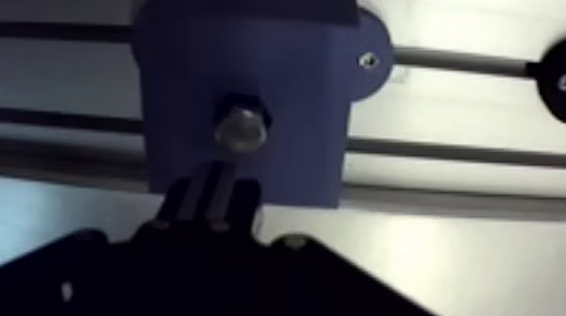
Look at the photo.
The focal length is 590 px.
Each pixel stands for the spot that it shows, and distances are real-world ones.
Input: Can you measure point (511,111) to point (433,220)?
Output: Estimated: 7.0 centimeters.
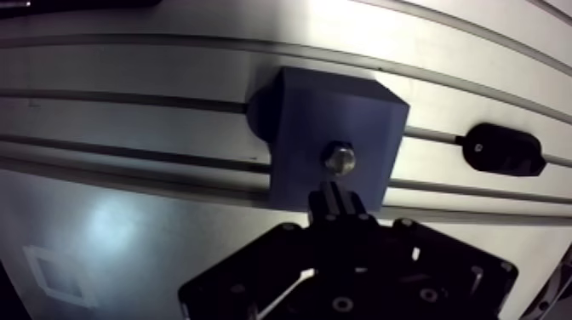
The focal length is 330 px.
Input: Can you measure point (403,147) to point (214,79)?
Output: Estimated: 16.6 centimeters.
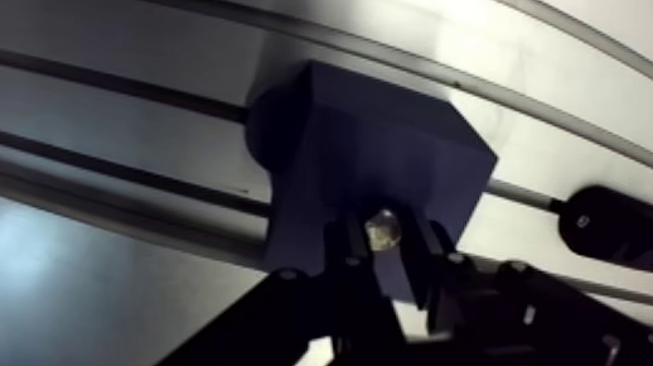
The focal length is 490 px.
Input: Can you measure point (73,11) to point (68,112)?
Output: Estimated: 5.6 centimeters.
